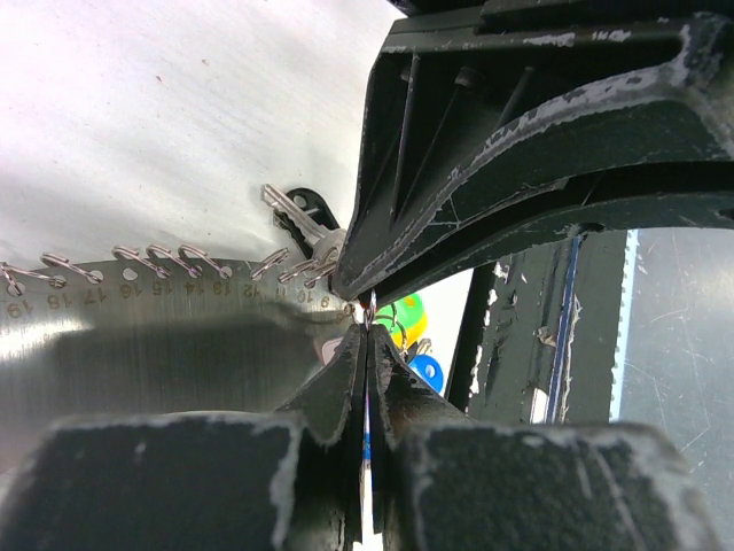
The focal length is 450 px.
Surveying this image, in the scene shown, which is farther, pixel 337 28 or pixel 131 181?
pixel 337 28

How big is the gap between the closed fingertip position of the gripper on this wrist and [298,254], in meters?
0.059

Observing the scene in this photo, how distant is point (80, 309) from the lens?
146 mm

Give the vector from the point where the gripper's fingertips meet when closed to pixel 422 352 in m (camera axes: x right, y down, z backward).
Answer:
(0.026, 0.019, -0.067)

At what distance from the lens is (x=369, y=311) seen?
15.6cm

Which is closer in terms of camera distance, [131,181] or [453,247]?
[453,247]

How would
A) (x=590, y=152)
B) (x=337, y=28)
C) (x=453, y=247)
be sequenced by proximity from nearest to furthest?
(x=590, y=152) → (x=453, y=247) → (x=337, y=28)

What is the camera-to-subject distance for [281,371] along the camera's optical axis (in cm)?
17.5

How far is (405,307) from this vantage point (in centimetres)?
21.2

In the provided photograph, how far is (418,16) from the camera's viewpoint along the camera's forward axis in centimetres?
11.9

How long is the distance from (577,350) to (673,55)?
0.787ft

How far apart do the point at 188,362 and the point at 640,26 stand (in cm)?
15.7

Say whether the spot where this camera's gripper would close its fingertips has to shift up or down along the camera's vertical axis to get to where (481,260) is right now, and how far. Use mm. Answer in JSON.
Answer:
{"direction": "up", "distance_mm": 23}

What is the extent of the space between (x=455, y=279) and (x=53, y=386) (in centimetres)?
17.6

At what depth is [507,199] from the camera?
0.336 ft

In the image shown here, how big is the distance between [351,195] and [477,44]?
0.124m

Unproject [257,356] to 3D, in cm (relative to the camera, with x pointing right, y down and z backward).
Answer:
(-4.5, 3.1, -17.1)

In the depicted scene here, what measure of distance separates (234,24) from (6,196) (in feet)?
0.370

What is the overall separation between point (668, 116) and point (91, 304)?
0.163 meters

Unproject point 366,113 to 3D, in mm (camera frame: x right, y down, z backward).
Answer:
(-2, -51, -140)

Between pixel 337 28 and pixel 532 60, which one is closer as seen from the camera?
pixel 532 60

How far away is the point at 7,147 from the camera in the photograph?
5.70 inches

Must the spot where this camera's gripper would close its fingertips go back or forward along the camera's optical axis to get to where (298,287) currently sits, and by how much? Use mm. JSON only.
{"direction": "forward", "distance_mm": 28}

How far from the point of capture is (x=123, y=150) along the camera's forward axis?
6.39 inches

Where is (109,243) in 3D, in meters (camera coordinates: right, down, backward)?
(-0.093, -0.011, -0.156)

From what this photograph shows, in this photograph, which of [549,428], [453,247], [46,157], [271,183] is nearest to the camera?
[549,428]

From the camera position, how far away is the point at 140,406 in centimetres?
15.1
